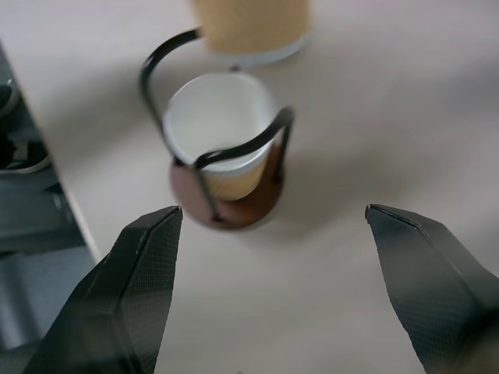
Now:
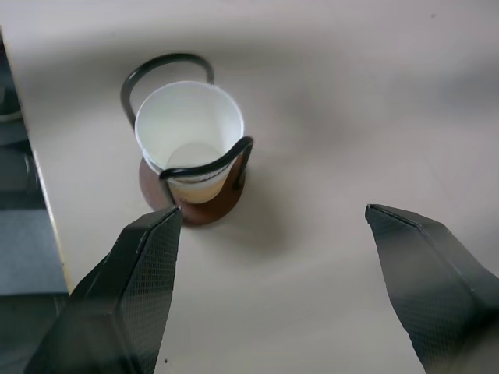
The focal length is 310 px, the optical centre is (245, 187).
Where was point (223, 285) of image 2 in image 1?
[279, 288]
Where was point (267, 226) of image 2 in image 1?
[315, 216]
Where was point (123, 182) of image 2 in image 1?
[154, 196]
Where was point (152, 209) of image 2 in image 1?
[188, 219]
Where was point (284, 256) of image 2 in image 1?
[340, 247]
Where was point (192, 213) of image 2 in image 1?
[231, 213]
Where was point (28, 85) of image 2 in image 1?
[46, 116]
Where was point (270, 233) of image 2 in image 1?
[320, 223]
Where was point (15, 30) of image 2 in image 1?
[27, 67]
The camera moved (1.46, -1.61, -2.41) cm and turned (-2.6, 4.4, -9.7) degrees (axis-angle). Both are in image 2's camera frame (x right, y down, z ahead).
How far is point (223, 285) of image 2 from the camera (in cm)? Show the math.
In image 1: (279, 288)
Lens distortion: small
With the camera's turn undone = (279, 288) rotated by (2.6, -4.4, 9.7) degrees = (239, 275)
Parallax in x = 239 - 223 = 16 px
Pixels from centre = 239 - 245 = -6 px
Depth = (focal length * move right - pixels from centre * move ahead) / parallax = (310 * 1.46 - (-6) * (-2.41)) / 16 = (452.6 - 14.46) / 16 = 438.14 / 16 = 27.4 cm
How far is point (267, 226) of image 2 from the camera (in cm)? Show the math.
In image 1: (315, 216)
Lens distortion: small
With the camera's turn undone = (315, 216) rotated by (2.6, -4.4, 9.7) degrees = (286, 211)
Parallax in x = 286 - 267 = 19 px
Pixels from centre = 286 - 245 = 41 px
Depth = (focal length * move right - pixels from centre * move ahead) / parallax = (310 * 1.46 - 41 * (-2.41)) / 19 = (452.6 - (-98.81)) / 19 = 551.41 / 19 = 29.0 cm
